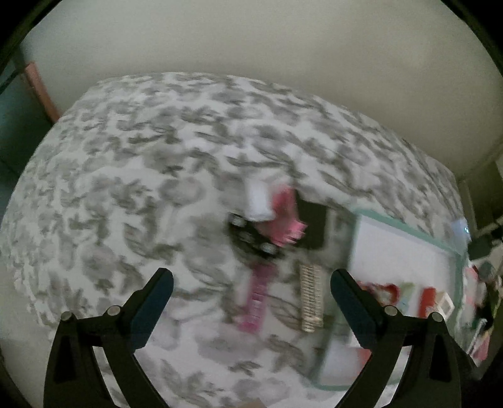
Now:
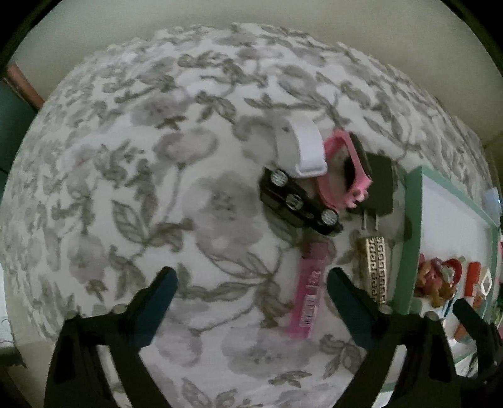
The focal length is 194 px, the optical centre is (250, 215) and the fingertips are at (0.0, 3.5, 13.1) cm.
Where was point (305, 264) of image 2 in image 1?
[254, 280]
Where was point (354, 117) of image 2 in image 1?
[309, 172]
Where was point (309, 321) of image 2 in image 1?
[256, 319]
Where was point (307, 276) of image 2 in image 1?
[255, 288]
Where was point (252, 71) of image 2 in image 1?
[235, 131]
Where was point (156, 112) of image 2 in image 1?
[161, 159]
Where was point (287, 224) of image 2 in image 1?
[243, 251]
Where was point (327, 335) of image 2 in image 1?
[272, 335]
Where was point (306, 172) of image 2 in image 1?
[255, 217]
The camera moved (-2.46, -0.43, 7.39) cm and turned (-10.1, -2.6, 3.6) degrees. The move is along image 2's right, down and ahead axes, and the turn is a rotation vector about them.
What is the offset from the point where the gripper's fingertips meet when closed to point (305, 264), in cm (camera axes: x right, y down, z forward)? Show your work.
In image 1: (254, 280)
Lens distortion: small
Corrected for the turn = (254, 280) rotated by (10.1, 2.6, -3.6) degrees = (265, 243)
Shift in x = 265 - 305 = -40 px
Pixels from centre = 265 - 250 = 15 px
Depth = (focal length * move right - pixels from centre * move ahead) / shift = (194 * (-2.46) - 15 * 7.39) / (-40) = (-477.24 - 110.85) / (-40) = -588.09 / (-40) = 14.7 cm
Right of the camera: about 4.4 cm
Down from the camera: about 3.9 cm
From the fingertips = (right, down, depth) - fingertips = (4.4, 3.9, 14.7) - (0.0, 3.5, 13.1) = (4.4, 0.4, 1.6) cm
Between the fingers? maybe
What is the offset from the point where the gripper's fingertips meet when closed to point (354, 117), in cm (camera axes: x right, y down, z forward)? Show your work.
In image 1: (309, 172)
Lens distortion: too large to triangulate
Estimated depth: about 17.6 cm
Right of the camera: about 11.8 cm
Down from the camera: about -11.1 cm
From the fingertips = (right, down, depth) - fingertips = (11.8, -11.1, 17.6) - (0.0, 3.5, 13.1) = (11.8, -14.6, 4.5) cm
Between the fingers? no
